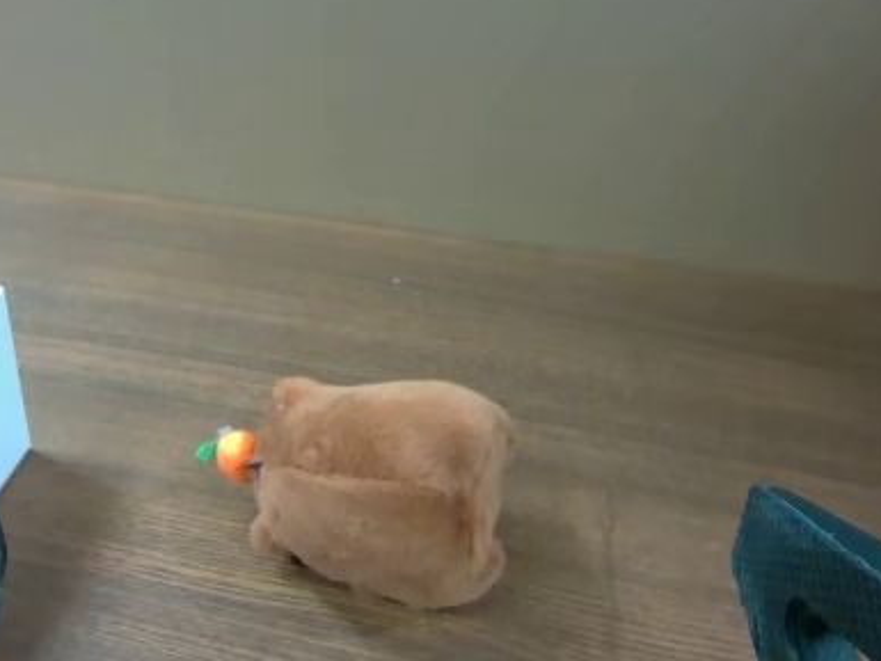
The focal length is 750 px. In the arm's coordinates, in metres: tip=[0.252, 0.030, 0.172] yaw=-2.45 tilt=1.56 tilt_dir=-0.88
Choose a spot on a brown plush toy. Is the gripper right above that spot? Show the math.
Brown plush toy: pixel (383, 486)
Spot straight below the gripper: below the picture
Offset right in the picture: about 0.010 m
Offset up in the picture: about 0.125 m
Picture right, in the arm's axes = (cos(yaw), sin(yaw)) = (cos(-2.45), sin(-2.45)) = (-0.770, -0.638)
Picture up, in the arm's axes = (-sin(yaw), cos(yaw)) = (0.638, -0.770)
Move = offset right * picture right + offset up * picture up = 0.010 * (-0.770, -0.638) + 0.125 * (0.638, -0.770) = (0.072, -0.103) m
New position = tip + move = (0.252, 0.030) + (0.072, -0.103) = (0.324, -0.073) m
Distance to move = sqrt(0.072^2 + (-0.103)^2) = 0.126 m
Lined up (within 0.02 m)? 0.126 >= 0.02, so no
